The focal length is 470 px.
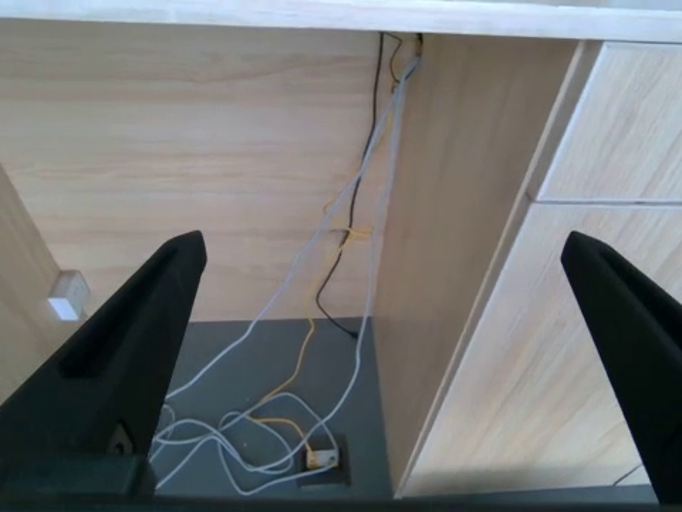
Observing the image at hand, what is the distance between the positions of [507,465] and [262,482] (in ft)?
1.681

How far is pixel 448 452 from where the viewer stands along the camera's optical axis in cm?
76.5

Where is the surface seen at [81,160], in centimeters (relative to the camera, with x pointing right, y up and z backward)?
(-48.5, 17.8, -90.6)

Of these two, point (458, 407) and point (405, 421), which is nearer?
point (458, 407)

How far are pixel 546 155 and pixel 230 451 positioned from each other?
0.937m

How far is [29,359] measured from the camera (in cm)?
96.6

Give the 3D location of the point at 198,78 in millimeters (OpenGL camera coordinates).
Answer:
(-239, 296, -811)

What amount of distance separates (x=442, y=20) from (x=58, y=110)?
31.25 inches

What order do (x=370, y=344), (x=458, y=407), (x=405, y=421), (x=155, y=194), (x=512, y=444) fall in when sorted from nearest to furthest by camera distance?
(x=458, y=407) → (x=512, y=444) → (x=405, y=421) → (x=155, y=194) → (x=370, y=344)

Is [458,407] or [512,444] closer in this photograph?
[458,407]

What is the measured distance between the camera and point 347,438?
41.96 inches

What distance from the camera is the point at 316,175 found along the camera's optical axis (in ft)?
3.121

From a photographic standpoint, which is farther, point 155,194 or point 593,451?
point 155,194

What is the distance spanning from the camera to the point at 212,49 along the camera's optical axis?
78.0cm

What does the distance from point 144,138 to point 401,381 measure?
0.654 meters

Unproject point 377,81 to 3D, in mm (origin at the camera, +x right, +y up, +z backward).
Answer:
(63, 295, -814)

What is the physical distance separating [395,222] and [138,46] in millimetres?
525

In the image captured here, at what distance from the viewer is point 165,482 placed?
1006mm

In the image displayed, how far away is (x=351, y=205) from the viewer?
1.005 metres

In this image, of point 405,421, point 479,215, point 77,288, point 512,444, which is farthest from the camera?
point 77,288

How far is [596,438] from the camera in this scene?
29.53 inches

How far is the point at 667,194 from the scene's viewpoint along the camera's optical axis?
0.381m

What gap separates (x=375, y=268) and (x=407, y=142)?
0.404 meters
